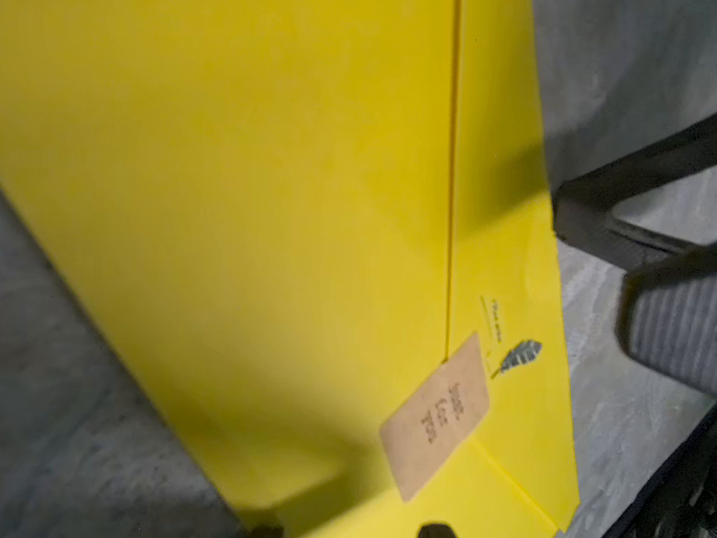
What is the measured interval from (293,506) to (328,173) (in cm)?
6.7

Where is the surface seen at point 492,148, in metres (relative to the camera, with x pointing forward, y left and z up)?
(0.114, -0.032, 0.027)

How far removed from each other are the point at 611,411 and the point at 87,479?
7.90 inches

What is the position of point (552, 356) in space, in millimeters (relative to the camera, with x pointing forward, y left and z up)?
(156, -65, -28)

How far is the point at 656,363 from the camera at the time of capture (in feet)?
0.320

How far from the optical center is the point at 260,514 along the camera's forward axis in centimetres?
9.4

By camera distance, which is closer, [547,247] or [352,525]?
[352,525]

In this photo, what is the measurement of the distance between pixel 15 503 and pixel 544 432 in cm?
15.5

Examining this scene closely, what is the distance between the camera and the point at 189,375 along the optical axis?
0.079 meters

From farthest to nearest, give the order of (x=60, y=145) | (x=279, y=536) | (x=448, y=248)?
(x=448, y=248) > (x=279, y=536) > (x=60, y=145)

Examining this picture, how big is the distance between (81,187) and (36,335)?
21 mm

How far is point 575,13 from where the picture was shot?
0.123 meters

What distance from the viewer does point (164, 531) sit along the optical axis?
0.082m

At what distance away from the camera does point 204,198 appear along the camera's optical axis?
7.4cm

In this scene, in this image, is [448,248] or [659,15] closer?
[448,248]

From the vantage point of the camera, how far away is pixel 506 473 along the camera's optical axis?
6.10 inches

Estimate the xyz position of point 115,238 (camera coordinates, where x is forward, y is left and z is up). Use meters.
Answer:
(0.067, 0.036, 0.004)

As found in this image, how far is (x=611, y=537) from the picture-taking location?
237mm

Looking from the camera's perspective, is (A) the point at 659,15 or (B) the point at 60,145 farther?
(A) the point at 659,15

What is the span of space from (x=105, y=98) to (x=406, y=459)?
3.96 inches

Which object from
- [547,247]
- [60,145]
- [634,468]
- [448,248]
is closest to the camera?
[60,145]

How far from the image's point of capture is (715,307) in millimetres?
90

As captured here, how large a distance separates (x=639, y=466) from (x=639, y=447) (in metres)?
0.014
